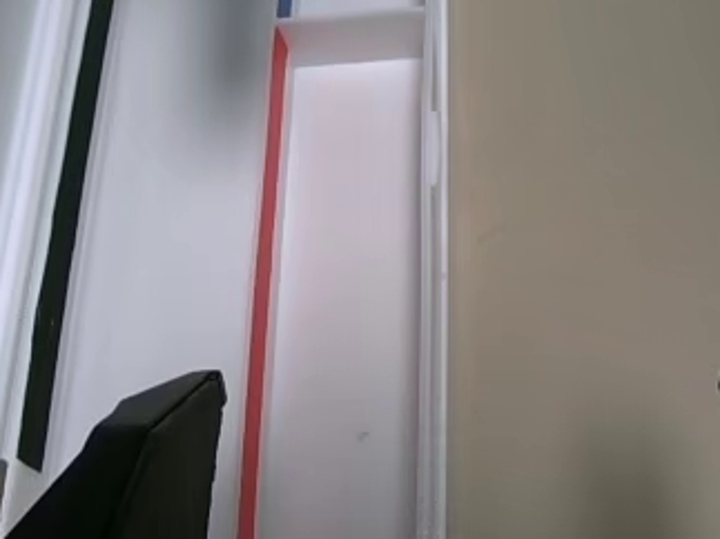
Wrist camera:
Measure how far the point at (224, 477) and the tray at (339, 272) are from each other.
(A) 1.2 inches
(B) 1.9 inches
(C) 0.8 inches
B
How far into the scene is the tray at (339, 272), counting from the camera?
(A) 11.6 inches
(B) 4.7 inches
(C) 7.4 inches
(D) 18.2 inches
C
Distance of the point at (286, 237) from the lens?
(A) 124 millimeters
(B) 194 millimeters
B
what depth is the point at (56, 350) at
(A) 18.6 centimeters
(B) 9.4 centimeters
A
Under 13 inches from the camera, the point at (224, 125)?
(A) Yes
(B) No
A
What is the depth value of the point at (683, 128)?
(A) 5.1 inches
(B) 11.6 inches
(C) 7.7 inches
C
